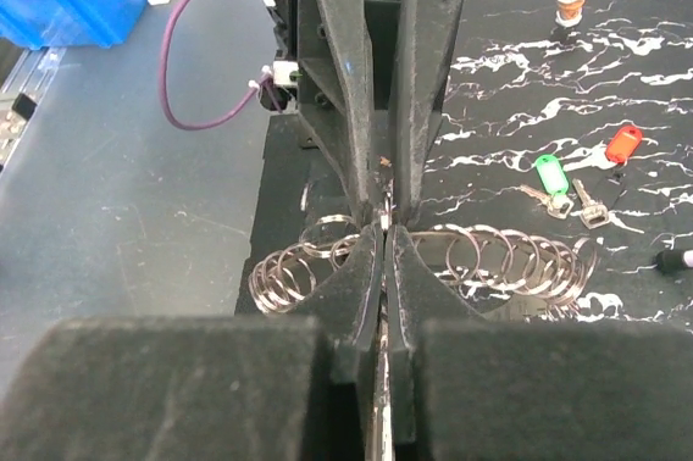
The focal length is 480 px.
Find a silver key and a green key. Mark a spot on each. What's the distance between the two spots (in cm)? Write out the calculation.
Silver key: at (594, 216), depth ≈ 44.6 cm
Green key: at (549, 167), depth ≈ 48.1 cm
Offset in the image plane ≈ 5.6 cm
Depth offset = 48.1 - 44.6 = 3.5 cm
Straight-line distance = √(offset in the image plane² + depth offset²) = √(5.6² + 3.5²) = 6.6 cm
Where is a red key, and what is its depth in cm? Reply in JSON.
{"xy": [627, 138], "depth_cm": 48.2}
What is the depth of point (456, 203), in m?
0.483
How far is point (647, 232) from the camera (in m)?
0.432
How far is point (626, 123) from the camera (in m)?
0.496
